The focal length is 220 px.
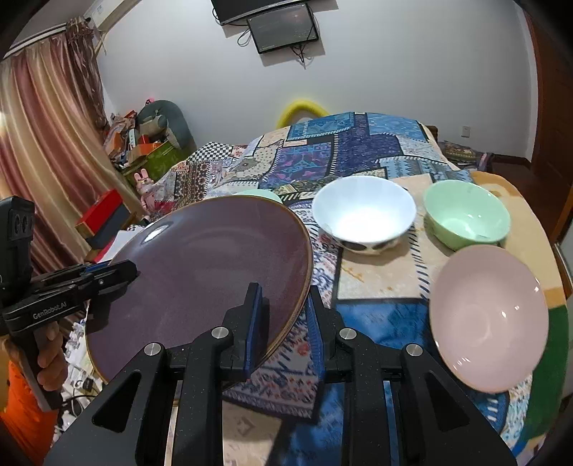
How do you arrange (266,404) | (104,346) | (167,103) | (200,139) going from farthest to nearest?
(200,139) > (167,103) > (266,404) > (104,346)

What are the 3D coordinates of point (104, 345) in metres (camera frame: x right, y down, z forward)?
(-0.135, 0.082, 0.114)

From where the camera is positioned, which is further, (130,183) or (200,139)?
(200,139)

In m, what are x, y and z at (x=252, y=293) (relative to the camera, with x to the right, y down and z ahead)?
(-0.014, 0.027, 0.107)

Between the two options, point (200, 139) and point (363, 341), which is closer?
point (363, 341)

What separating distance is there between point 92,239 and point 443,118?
2.298m

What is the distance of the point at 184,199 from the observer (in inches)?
37.65

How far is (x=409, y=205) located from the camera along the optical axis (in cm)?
26.2

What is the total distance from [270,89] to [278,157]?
3.026ft

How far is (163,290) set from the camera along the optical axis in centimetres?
16.2

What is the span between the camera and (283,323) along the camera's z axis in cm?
10.4

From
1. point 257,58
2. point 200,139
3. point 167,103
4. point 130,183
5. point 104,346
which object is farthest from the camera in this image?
point 200,139

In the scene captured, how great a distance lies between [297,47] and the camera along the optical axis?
1.012 meters

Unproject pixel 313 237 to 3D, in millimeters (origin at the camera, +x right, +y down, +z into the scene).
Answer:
(49, 0, 316)

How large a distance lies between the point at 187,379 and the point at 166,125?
1829 mm

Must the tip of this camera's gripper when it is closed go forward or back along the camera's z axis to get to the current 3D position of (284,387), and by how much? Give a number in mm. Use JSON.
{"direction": "forward", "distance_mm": 54}

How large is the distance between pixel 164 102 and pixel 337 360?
1.928 meters

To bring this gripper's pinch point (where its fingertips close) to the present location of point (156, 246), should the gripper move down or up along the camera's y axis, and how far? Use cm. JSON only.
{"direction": "up", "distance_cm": 2.8}

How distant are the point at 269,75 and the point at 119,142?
4.205 feet

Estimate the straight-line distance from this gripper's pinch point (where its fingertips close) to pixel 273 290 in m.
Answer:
0.007

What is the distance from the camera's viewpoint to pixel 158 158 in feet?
4.475

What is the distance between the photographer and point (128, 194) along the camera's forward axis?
1.453m

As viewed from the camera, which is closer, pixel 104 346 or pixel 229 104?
pixel 104 346

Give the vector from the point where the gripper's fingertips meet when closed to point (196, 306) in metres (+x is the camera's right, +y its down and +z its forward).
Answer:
(-0.061, 0.012, 0.017)

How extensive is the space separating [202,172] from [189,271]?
0.902 metres

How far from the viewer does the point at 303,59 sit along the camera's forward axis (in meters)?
1.081

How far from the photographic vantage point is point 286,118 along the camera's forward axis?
1.396m
